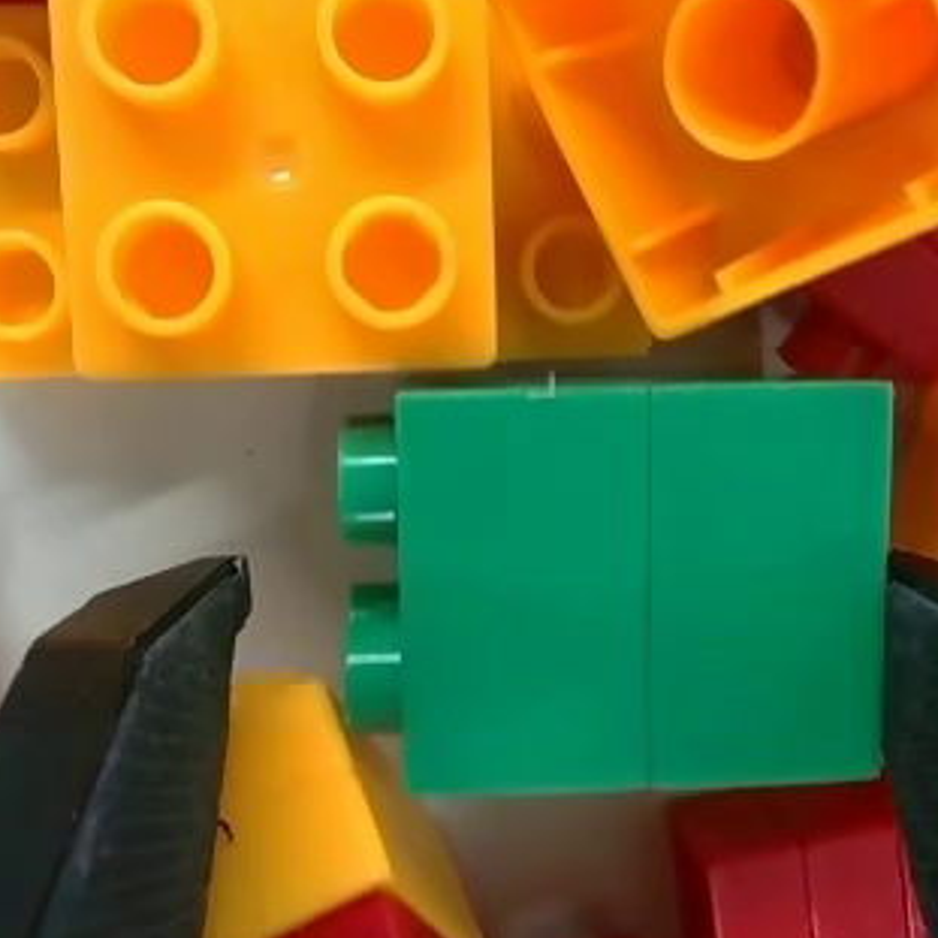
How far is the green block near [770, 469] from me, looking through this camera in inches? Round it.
4 inches
